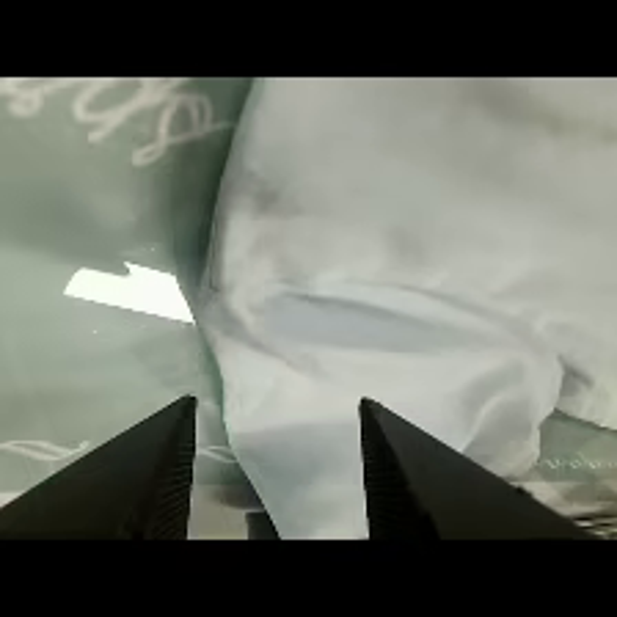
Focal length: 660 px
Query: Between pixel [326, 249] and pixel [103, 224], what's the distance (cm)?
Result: 6.5 cm
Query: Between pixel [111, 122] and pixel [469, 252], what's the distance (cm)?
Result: 13.1 cm
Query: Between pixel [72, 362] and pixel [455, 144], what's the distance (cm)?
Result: 12.4 cm
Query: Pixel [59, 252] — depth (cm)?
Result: 16.0 cm
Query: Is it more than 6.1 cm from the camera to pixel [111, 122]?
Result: yes
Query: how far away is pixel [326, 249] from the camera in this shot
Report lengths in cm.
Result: 19.3 cm
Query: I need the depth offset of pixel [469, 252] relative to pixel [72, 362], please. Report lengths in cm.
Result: 4.1 cm
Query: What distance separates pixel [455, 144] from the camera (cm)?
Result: 18.8 cm
